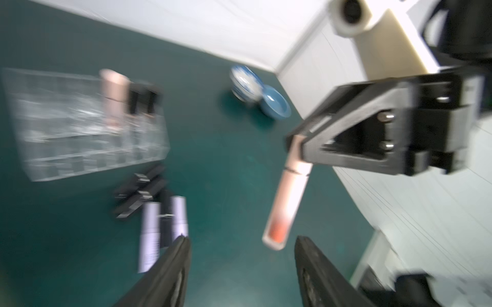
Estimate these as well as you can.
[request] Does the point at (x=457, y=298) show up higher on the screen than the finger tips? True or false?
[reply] false
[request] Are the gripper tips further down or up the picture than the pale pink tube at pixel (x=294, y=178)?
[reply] down
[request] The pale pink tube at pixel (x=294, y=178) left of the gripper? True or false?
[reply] false
